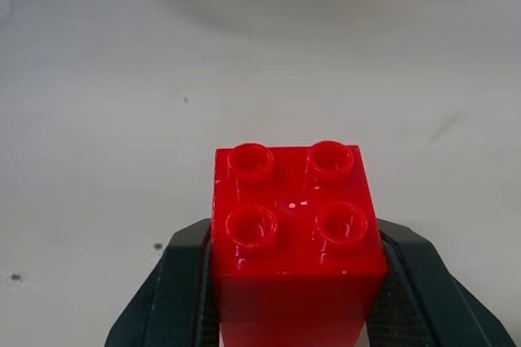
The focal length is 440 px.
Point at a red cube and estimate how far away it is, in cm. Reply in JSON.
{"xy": [292, 238], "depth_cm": 7.7}
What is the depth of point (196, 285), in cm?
6.7
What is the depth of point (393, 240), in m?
0.078
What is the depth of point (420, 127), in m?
0.152
